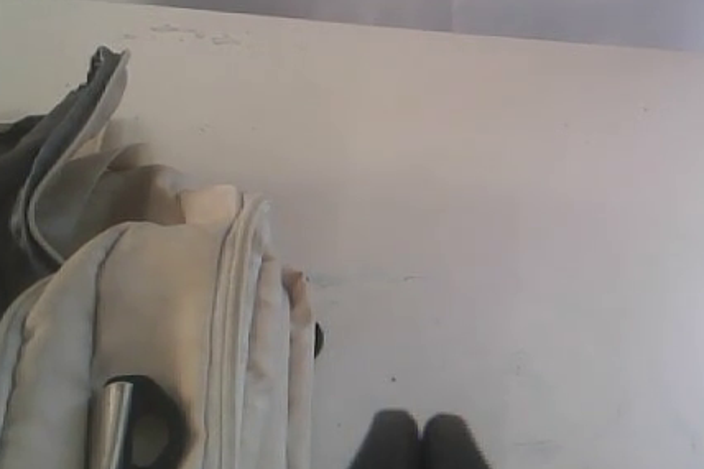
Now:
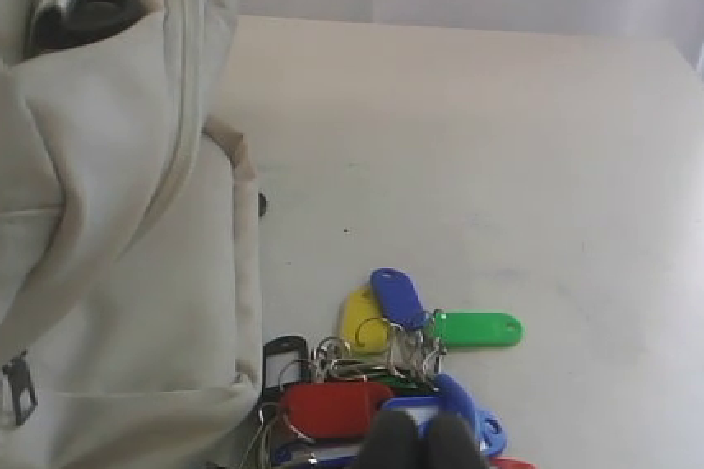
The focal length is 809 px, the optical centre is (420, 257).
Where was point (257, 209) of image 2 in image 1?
[312, 361]
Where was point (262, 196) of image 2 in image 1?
[318, 330]
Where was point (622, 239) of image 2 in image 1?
[659, 403]
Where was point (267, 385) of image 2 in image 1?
out of view
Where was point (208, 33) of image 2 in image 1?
[243, 439]
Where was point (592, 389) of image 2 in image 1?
out of view
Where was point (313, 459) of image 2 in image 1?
out of view
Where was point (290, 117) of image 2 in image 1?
[351, 200]
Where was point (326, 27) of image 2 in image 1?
[397, 41]
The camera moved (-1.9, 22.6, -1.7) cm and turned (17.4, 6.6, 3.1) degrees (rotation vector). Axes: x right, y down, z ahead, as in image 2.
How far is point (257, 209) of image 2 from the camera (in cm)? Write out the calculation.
Match in image 1: (312, 361)
Lens distortion: small
Corrected for the turn = (312, 361) rotated by (-17.4, -6.6, -3.1) degrees = (213, 645)
Shift in y = 645 - 209 = 436 px
Pixels from centre = 645 - 257 = 388 px
Depth = (focal length × move down - pixels from centre × move ahead) / shift = (809 × 22.6 - 388 × (-1.7)) / 436 = (18283.4 - (-659.6)) / 436 = 18943 / 436 = 43.4 cm
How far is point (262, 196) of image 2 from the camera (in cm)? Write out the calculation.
Match in image 1: (318, 330)
Lens distortion: small
Corrected for the turn = (318, 330) rotated by (-17.4, -6.6, -3.1) degrees = (220, 607)
Shift in y = 607 - 196 = 411 px
Pixels from centre = 607 - 257 = 350 px
Depth = (focal length × move down - pixels from centre × move ahead) / shift = (809 × 22.6 - 350 × (-1.7)) / 411 = (18283.4 - (-595)) / 411 = 18878.4 / 411 = 45.9 cm
